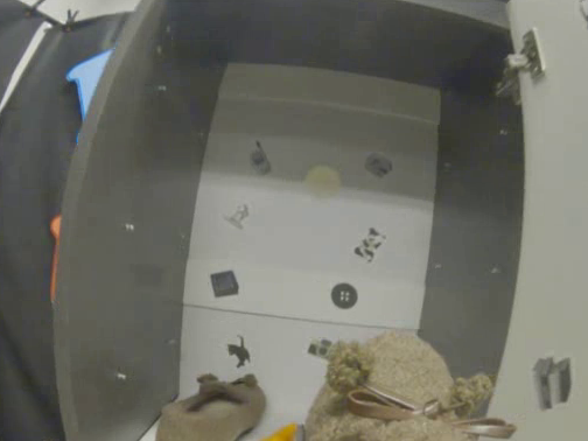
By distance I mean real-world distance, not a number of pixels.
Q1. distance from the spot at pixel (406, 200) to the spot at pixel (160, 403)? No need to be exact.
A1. 0.48 m

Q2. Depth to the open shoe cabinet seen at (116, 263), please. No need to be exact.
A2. 0.32 m

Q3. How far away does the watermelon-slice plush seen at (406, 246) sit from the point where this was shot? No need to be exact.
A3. I can't tell, because I don't see any watermelon-slice plush.

